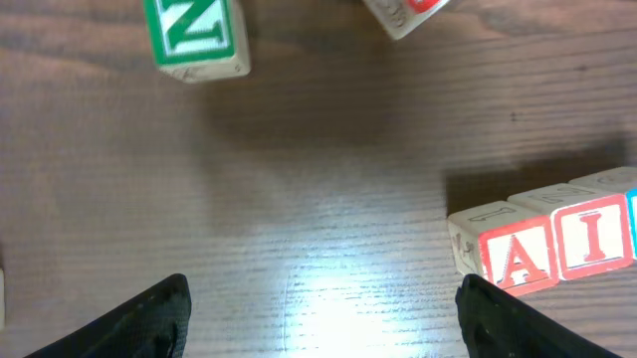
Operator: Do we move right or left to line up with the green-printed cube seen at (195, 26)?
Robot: left
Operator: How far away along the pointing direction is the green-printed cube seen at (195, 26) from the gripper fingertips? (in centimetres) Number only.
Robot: 5.2
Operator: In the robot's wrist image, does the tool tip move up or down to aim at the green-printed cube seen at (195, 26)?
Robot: up
